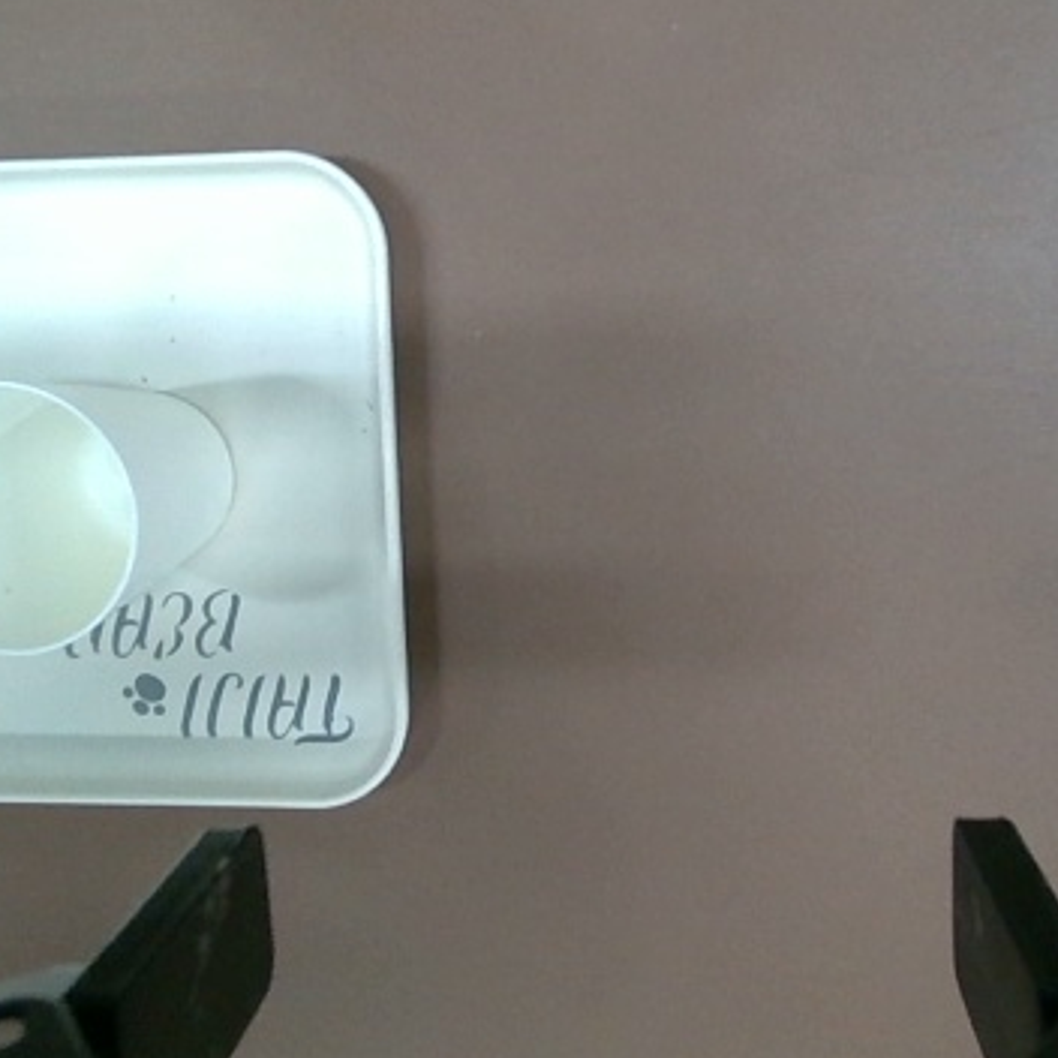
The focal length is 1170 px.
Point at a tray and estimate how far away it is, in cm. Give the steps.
Pixel: (368, 476)
Edge pixels: (63, 160), (63, 801)
Size in pixels = 801 - 160 = 641 px
Physical size ~ 22.3 cm
Depth = focal length * physical size / size in pixels = 1170 * 22.3 / 641 = 40.7 cm
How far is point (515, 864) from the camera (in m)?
0.41
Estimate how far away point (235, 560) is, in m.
0.40
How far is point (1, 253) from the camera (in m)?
0.40
